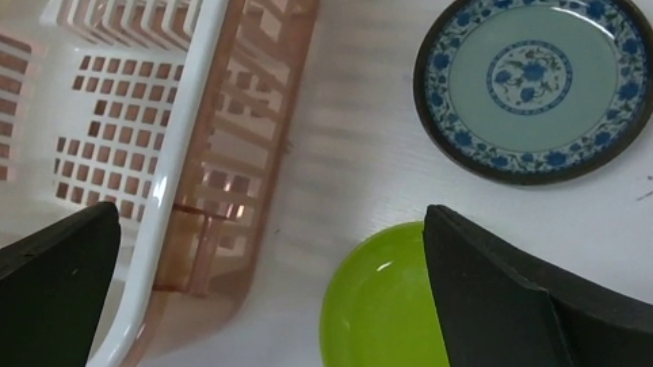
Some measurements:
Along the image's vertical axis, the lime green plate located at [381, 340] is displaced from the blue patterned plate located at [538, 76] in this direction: down.
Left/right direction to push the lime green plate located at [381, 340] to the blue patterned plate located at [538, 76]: right.
